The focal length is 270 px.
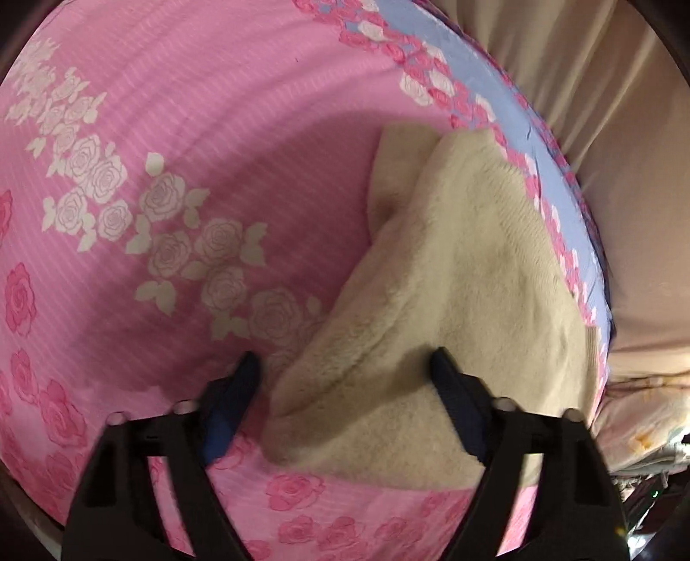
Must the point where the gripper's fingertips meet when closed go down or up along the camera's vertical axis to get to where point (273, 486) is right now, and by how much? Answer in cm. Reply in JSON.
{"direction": "down", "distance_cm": 7.7}

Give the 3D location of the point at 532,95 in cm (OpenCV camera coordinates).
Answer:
(34.9, -34.2, 30.1)

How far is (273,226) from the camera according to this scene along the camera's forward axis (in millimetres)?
120

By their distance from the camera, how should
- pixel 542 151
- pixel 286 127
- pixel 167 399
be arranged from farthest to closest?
pixel 542 151 > pixel 286 127 > pixel 167 399

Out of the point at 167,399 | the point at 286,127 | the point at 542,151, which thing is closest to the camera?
the point at 167,399

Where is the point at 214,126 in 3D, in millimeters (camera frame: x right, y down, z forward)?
(-66, -80, 108)

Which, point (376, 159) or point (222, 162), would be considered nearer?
point (222, 162)

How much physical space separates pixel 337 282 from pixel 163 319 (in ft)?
0.280

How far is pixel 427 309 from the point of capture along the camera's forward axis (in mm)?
120

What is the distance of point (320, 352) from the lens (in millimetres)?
102

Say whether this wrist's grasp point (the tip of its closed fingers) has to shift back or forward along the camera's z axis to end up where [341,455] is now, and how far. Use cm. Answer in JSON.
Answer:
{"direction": "back", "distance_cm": 2.3}

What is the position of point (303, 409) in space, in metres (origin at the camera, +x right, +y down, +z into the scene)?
(-0.017, 0.055, 0.103)

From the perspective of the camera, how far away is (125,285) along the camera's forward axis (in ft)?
0.285

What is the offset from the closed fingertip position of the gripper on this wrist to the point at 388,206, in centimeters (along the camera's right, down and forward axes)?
(2.5, -7.5, 0.7)

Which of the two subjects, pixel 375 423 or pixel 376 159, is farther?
pixel 376 159

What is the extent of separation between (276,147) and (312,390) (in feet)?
0.387

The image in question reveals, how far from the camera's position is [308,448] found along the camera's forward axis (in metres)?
0.102

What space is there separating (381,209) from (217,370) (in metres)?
0.115

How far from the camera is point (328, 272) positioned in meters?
0.130

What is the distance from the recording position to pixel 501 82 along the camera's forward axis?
0.968ft

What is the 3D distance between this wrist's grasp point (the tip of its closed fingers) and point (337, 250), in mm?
50

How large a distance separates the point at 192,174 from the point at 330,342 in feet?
0.325

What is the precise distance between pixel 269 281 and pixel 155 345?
61 mm

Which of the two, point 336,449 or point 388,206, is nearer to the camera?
point 336,449

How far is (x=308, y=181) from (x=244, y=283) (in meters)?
0.061

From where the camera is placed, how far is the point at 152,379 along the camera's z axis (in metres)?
0.089

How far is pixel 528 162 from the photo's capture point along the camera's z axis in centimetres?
26.5
